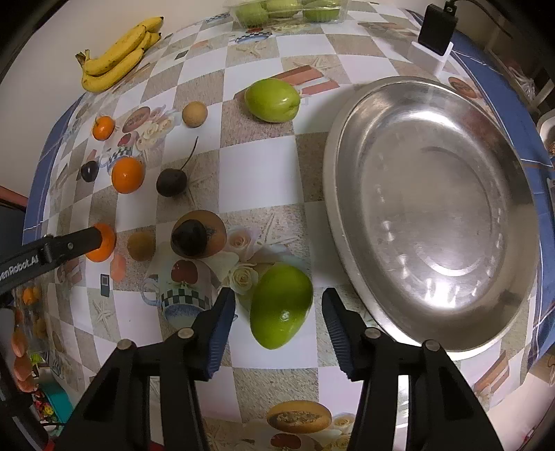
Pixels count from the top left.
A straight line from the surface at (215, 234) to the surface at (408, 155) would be 17 centimetres long.
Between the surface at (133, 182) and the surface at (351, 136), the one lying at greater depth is the surface at (133, 182).
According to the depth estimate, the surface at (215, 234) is 16 centimetres from the camera.
